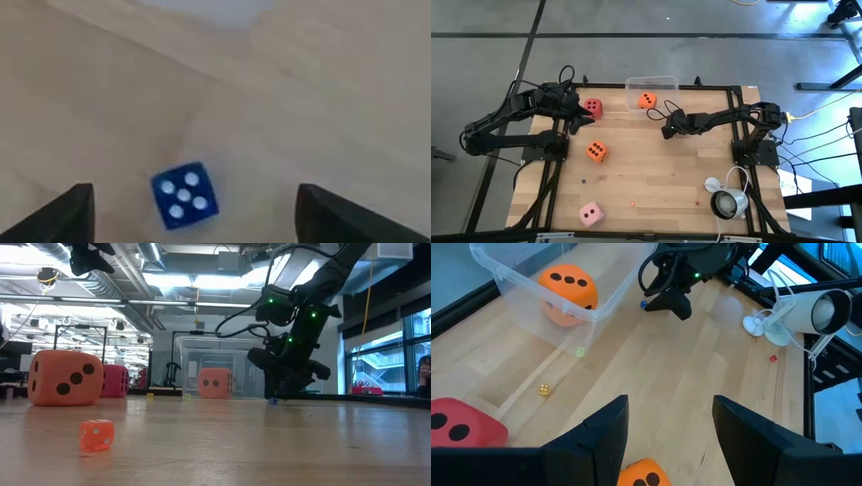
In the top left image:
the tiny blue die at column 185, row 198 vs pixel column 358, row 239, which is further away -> That's the tiny blue die at column 185, row 198.
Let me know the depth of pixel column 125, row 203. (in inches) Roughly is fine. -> Roughly 5 inches from the viewpoint.
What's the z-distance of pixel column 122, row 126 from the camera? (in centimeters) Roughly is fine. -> It's about 13 centimeters away.
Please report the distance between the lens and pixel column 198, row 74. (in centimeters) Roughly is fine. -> About 13 centimeters.
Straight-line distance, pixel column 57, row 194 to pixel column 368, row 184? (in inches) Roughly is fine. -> I get 3 inches.
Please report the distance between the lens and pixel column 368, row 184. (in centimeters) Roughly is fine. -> 13 centimeters from the camera.
